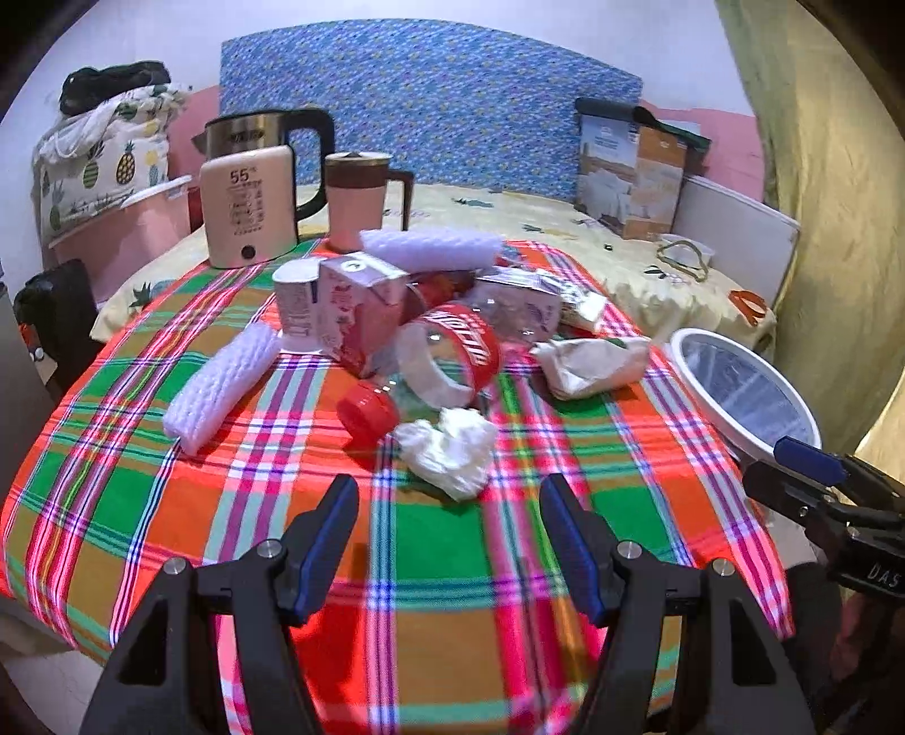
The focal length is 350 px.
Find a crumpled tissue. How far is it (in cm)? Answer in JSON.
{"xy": [447, 450], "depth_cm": 15.7}
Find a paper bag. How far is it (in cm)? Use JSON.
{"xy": [594, 365], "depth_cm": 22.0}
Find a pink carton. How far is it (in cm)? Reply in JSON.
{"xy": [362, 314], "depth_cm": 20.4}
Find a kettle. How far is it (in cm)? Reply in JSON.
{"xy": [266, 170], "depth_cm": 33.3}
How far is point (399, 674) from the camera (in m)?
0.100
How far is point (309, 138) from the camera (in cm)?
109.1
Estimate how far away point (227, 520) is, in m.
0.140
